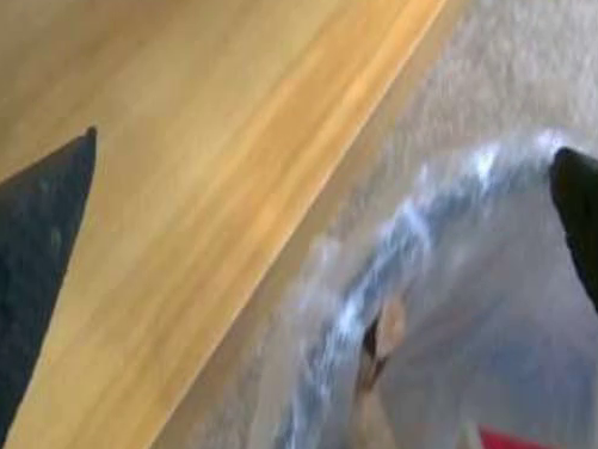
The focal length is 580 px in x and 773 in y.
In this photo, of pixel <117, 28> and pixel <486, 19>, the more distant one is pixel <486, 19>.
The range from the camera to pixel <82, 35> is 39.6 cm.
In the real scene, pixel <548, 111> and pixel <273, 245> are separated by 34.1 cm, point to point.
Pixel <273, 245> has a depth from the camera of 36.1 cm.
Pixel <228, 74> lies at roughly 40.1 cm from the camera.
